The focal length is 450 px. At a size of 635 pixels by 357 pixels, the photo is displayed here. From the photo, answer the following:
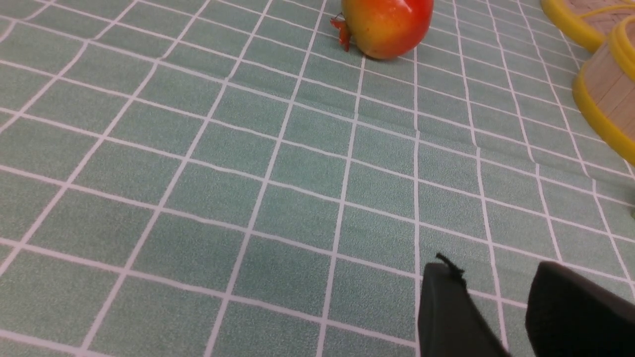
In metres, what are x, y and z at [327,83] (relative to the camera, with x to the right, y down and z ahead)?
(0.006, -0.078, 0.347)

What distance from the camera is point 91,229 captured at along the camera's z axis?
21.3 cm

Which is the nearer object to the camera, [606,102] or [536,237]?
[536,237]

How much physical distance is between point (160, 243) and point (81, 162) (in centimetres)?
6.5

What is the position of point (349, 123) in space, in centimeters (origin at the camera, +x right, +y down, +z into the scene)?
(2.1, -4.3, 32.0)

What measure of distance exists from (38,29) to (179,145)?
133mm

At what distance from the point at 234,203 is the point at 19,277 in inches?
4.01

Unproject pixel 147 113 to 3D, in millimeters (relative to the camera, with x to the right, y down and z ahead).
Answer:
(-105, -43, 273)

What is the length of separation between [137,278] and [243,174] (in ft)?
0.276

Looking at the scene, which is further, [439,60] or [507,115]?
[439,60]

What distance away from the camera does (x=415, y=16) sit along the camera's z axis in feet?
1.164

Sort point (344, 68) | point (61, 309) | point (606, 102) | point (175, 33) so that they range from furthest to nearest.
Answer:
point (606, 102) > point (344, 68) > point (175, 33) > point (61, 309)

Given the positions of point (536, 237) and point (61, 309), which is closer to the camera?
point (61, 309)

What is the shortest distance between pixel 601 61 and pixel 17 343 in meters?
0.485

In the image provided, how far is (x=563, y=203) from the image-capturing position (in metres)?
0.322

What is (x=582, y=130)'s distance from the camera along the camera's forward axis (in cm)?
40.1

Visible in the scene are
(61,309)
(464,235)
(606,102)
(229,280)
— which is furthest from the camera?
(606,102)

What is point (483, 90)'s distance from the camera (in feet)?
1.326

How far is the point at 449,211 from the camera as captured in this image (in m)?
0.286

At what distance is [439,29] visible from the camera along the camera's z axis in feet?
1.524

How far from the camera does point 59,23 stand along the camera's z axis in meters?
0.306

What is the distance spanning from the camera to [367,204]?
0.270 metres

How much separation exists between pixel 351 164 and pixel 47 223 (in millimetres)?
171
